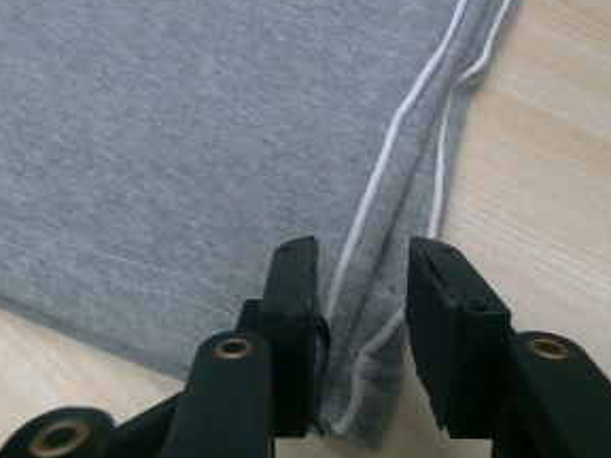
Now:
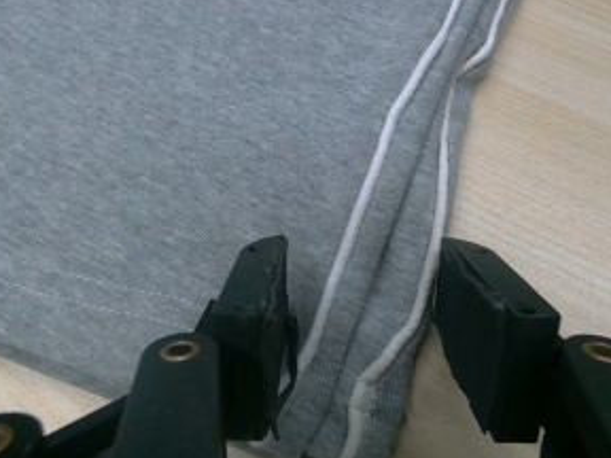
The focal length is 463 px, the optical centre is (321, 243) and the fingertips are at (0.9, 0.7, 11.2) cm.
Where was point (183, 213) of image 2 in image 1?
[205, 201]
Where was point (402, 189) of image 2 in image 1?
[403, 186]
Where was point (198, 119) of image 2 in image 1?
[219, 119]
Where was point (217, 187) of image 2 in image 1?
[236, 181]
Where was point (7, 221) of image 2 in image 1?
[47, 206]
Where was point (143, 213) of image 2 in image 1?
[169, 200]
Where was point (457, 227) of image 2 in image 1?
[450, 222]
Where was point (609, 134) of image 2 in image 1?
[590, 141]
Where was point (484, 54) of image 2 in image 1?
[480, 65]
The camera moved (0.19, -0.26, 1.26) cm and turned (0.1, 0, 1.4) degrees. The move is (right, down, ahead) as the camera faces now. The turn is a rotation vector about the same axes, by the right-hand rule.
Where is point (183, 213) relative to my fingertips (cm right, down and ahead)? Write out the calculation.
Same point in image 1: (205, 201)
Lens distortion: small
Corrected for the turn = (205, 201) rotated by (-0.1, 0, -1.4) degrees = (204, 205)
Parallax in x = 204 − 183 = 21 px
Pixels from centre = 204 − 321 = -117 px
Depth = (focal length × move right − pixels from centre × move ahead) / parallax = (463 × 0.19 − (-117) × 1.26) / 21 = (87.97 − (-147.42)) / 21 = 235.39 / 21 = 11.2 cm
Right of the camera = (x − centre x) × depth / focal length = (183 − 321) × 11.2 / 463 = -3.3 cm
Down from the camera = (y − centre y) × depth / focal length = (213 − 243) × 11.2 / 463 = -0.7 cm
Offset = (right, down, depth) − fingertips = (-3.3, -0.7, 11.2) − (0.9, 0.7, 11.2) = (-4.2, -1.4, 0.0) cm
Between the fingers? maybe
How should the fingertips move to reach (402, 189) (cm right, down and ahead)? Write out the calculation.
Same point in image 1: (403, 186)
Lens distortion: small
Corrected for the turn = (403, 186) rotated by (-0.1, 0, -1.4) degrees = (402, 185)
Parallax in y = 185 − 189 = -4 px, too small to triangulate
Estimated depth ≈ 10.8 cm
Right of the camera = (x − centre x) × depth / focal length = (402 − 321) × 10.8 / 463 = 1.9 cm
Down from the camera = (y − centre y) × depth / focal length = (189 − 243) × 10.8 / 463 = -1.3 cm
Offset = (right, down, depth) − fingertips = (1.9, -1.3, 10.8) − (0.9, 0.7, 11.2) = (1.0, -2.0, -0.4) cm
Between the fingers? no
